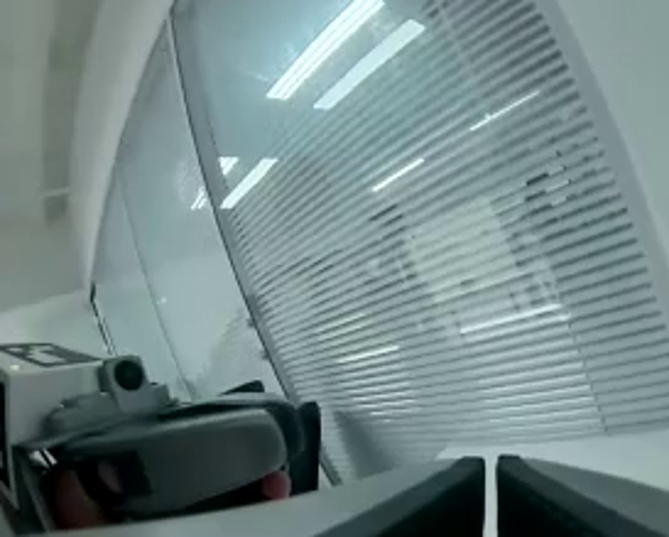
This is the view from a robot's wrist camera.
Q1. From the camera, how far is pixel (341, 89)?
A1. Roughly 76.0 cm from the viewpoint.

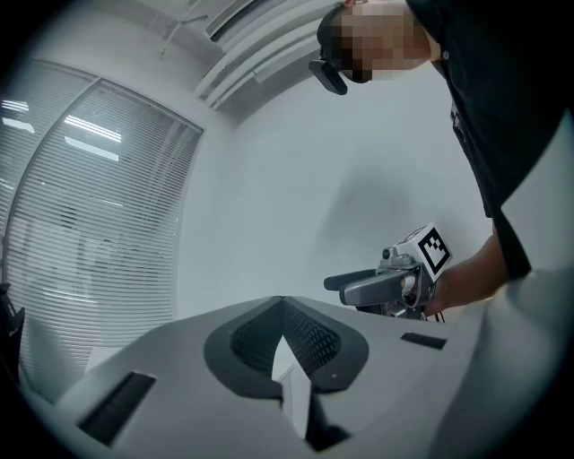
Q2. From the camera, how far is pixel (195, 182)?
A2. Roughly 86.4 cm from the viewpoint.

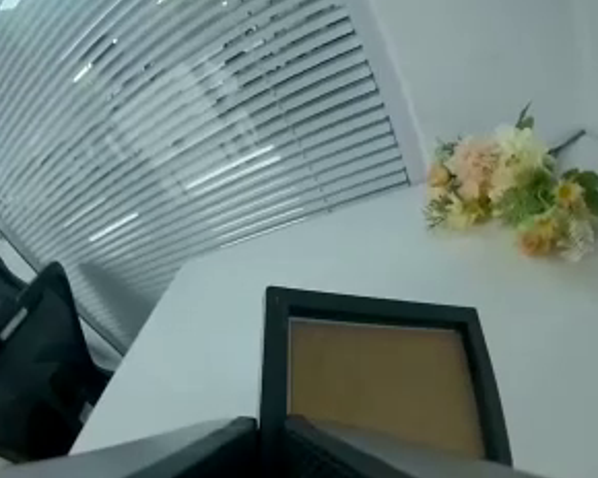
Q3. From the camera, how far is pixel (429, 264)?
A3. Roughly 34.0 cm from the viewpoint.

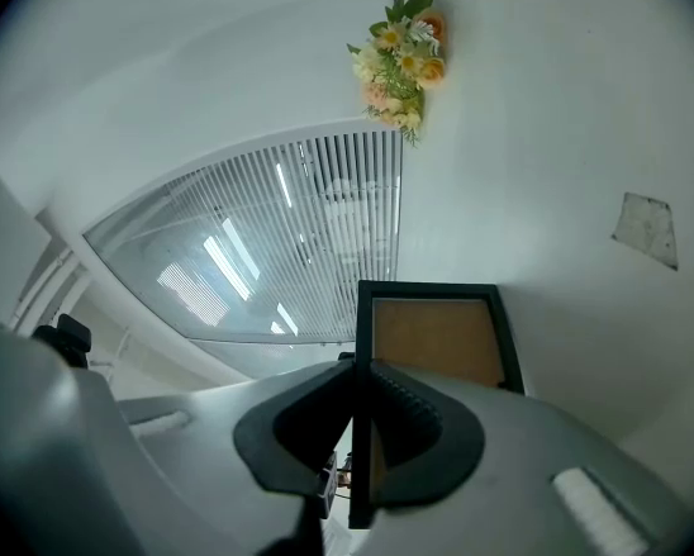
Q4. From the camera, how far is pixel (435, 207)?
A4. Roughly 24.7 cm from the viewpoint.

